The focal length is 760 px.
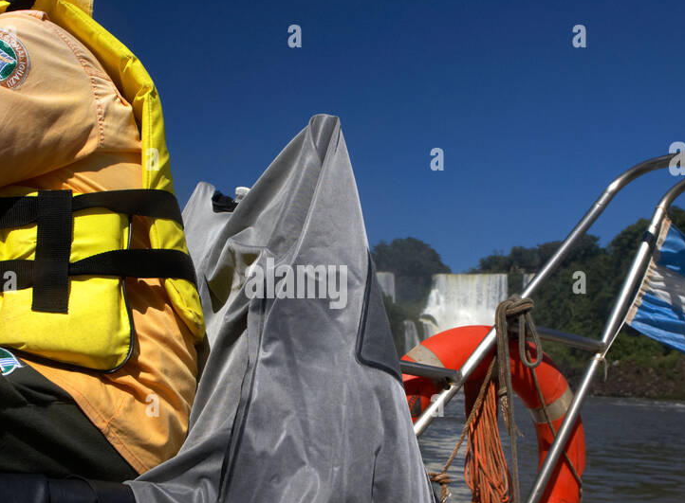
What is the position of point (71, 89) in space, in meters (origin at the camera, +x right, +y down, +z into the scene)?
(-0.51, -0.30, 1.43)

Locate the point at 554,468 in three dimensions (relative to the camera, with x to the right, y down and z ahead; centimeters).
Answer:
(63, 65, 225)

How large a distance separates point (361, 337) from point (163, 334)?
382 millimetres

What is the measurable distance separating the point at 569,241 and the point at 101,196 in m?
1.60

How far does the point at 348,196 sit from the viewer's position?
1575mm

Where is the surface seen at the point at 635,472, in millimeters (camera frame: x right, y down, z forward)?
(4339, 3294, 11303)

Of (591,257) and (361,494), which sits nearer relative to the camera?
(361,494)

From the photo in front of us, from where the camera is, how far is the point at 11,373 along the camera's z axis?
119cm

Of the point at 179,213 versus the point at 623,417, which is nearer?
the point at 179,213

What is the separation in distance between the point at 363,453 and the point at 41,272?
0.66 meters

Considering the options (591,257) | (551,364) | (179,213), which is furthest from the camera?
(591,257)

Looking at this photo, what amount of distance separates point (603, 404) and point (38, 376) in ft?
112

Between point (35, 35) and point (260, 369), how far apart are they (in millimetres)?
751

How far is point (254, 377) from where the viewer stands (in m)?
1.35

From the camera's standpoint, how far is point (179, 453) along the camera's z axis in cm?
130

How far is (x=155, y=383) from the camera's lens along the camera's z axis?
1396 millimetres

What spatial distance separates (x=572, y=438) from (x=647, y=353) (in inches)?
1745

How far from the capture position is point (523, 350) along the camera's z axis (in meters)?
2.18

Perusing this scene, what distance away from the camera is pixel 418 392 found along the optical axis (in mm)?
2247

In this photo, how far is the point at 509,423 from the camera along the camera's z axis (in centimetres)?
202

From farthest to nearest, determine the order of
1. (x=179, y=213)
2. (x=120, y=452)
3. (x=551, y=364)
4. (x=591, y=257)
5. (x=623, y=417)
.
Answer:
(x=591, y=257) > (x=623, y=417) > (x=551, y=364) > (x=179, y=213) > (x=120, y=452)

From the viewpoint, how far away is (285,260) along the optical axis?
146 centimetres

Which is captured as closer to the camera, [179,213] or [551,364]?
[179,213]
